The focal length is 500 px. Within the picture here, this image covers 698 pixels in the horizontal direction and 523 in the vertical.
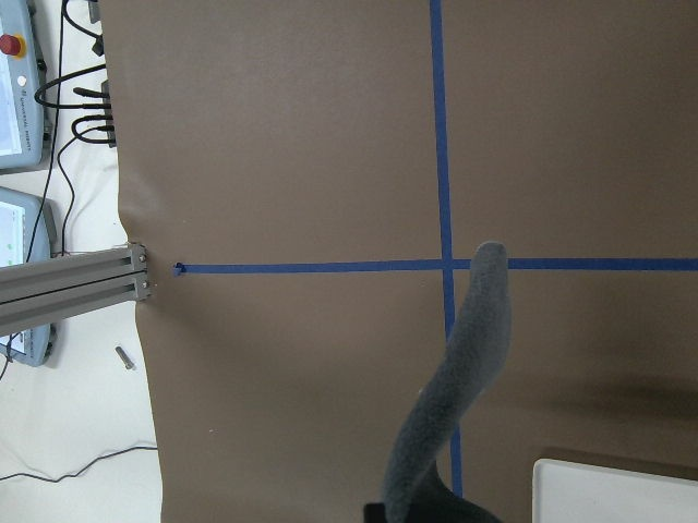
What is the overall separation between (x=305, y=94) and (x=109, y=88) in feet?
0.874

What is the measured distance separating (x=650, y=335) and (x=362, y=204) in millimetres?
280

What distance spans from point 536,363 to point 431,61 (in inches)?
11.47

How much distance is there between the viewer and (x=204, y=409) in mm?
628

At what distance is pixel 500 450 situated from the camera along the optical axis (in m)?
0.489

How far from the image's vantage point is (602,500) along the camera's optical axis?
0.458 metres

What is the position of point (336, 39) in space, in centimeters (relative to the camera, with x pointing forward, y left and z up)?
(48.8, 1.3, 21.3)

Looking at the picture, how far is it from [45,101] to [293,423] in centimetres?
59.8

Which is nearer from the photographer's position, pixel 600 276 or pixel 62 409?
pixel 600 276

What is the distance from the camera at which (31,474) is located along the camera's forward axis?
975 mm

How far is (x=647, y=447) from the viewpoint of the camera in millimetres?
437

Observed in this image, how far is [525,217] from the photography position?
0.446 metres

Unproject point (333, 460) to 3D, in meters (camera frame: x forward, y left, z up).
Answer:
(0.566, 0.019, -0.225)

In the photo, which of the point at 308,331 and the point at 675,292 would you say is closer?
the point at 675,292

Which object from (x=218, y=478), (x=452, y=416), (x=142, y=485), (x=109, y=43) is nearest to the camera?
(x=452, y=416)

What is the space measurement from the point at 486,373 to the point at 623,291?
0.746 feet

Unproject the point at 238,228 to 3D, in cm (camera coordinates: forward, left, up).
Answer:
(56.6, 12.6, 3.6)

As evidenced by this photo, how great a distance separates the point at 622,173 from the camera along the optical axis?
0.411 m

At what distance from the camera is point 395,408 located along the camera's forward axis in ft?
1.724

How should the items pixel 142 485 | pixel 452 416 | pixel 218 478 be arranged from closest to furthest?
pixel 452 416, pixel 218 478, pixel 142 485

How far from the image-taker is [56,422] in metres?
0.917

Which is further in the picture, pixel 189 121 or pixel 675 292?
pixel 189 121

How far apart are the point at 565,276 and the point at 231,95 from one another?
382 mm
